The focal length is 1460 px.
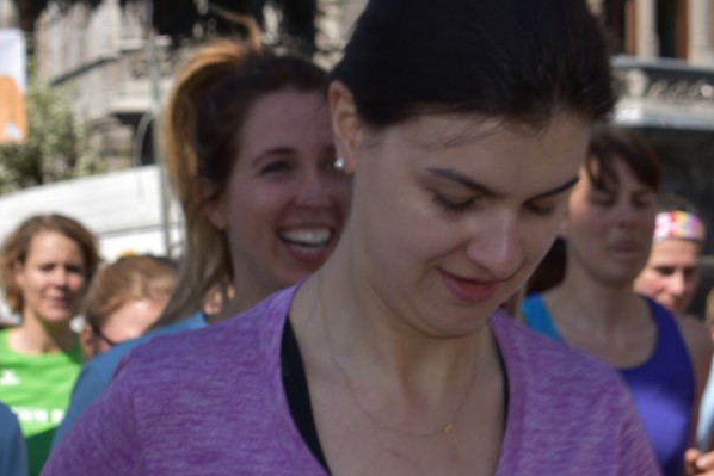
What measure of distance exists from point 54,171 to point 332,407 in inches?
882

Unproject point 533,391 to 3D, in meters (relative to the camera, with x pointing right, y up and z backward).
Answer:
(0.20, -0.18, -1.69)

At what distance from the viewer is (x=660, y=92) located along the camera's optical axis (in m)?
23.7

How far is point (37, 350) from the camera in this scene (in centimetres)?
555

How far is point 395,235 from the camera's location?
5.11ft

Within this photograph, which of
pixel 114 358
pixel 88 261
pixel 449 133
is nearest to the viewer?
pixel 449 133

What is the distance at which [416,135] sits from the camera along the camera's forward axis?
1523 millimetres

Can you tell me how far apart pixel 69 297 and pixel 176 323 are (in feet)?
9.49

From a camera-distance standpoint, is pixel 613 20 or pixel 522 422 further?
pixel 613 20

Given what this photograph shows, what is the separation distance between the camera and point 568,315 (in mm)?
3985

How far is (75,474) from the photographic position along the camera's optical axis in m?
1.64

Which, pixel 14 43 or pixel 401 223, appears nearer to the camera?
pixel 401 223

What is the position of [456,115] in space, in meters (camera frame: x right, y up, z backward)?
(0.10, 0.13, -1.49)

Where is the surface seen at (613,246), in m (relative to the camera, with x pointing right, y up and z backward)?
(0.68, -0.02, -3.92)

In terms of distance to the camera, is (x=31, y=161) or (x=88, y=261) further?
(x=31, y=161)

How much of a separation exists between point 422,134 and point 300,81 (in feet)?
3.90

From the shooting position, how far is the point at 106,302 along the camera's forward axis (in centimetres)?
468

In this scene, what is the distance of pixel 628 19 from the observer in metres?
24.0

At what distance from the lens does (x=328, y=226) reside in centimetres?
259

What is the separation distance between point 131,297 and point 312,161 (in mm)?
2137

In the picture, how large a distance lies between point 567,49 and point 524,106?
0.09 m

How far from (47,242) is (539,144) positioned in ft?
13.9

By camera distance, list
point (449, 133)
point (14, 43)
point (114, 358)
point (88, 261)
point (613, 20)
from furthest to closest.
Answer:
point (613, 20) > point (14, 43) > point (88, 261) > point (114, 358) > point (449, 133)
